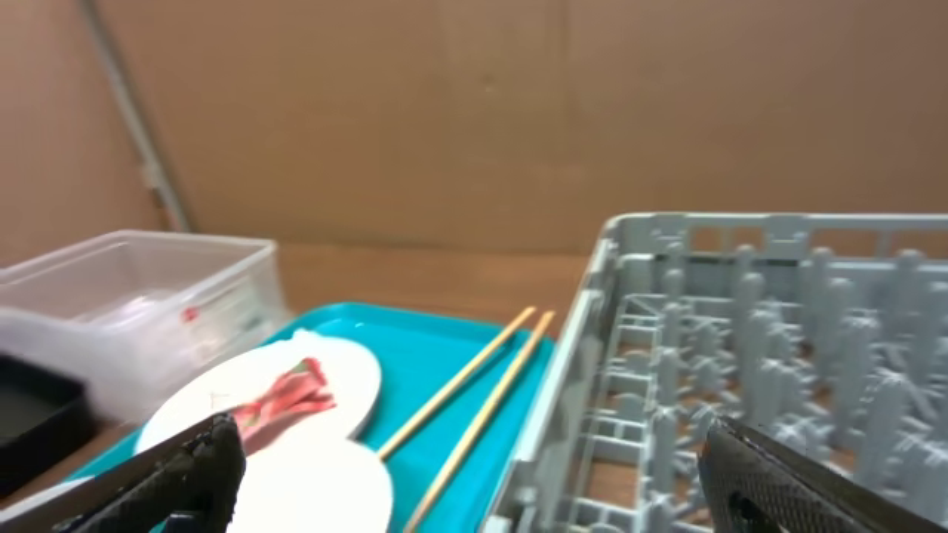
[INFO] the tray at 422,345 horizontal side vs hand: Left.
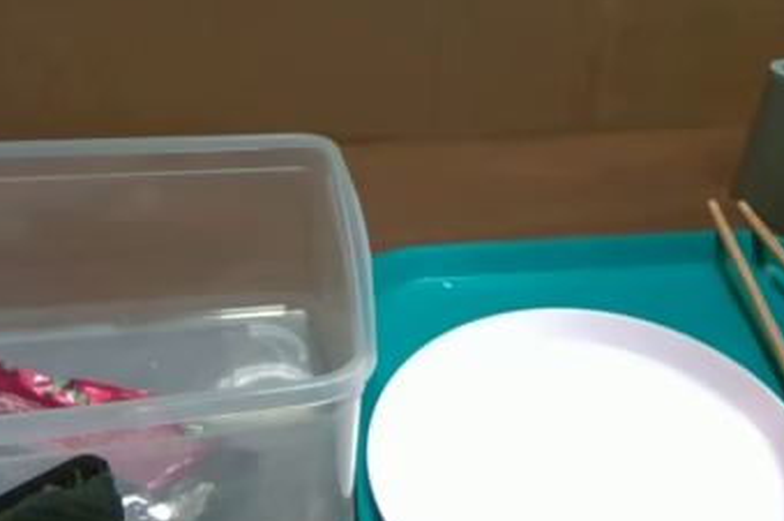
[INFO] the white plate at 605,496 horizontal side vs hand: Right.
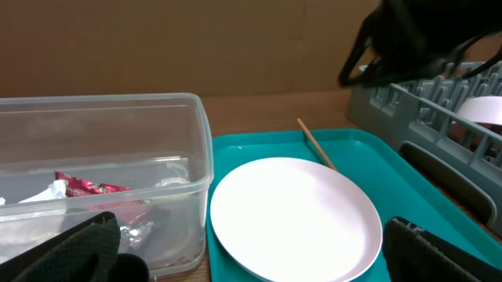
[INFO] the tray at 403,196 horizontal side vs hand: Right.
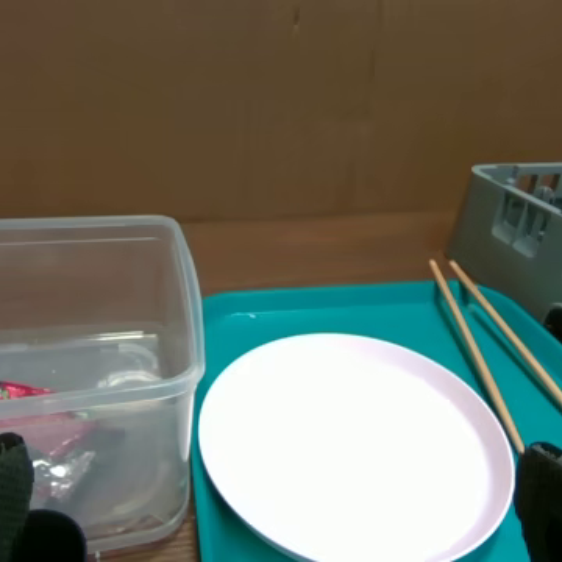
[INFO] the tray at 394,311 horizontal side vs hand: Right.
